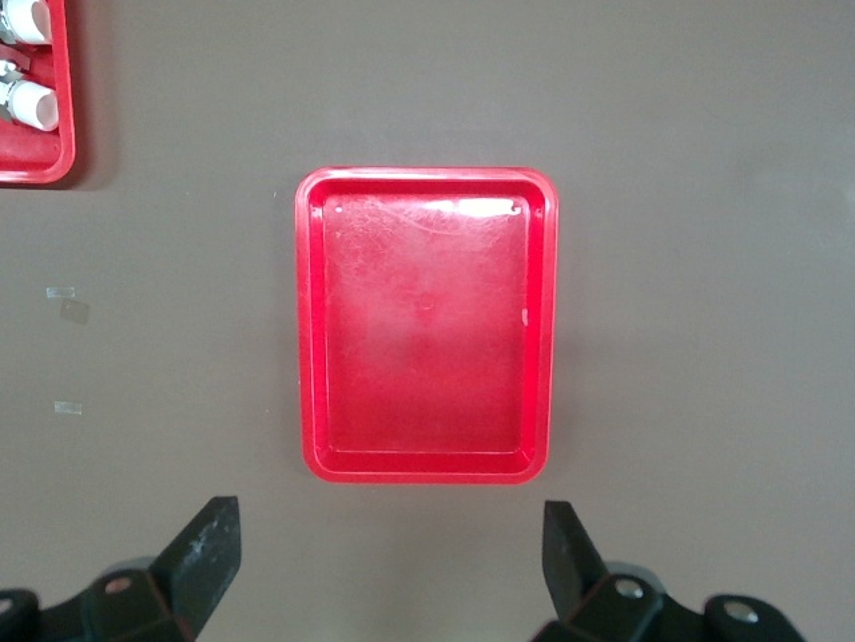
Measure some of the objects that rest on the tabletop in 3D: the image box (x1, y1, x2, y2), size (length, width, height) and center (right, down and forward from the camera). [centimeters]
- red plastic tray: [295, 167, 558, 483]; [32.8, 26.2, 3.0]; [-0.1, 0.7, 55.1] cm

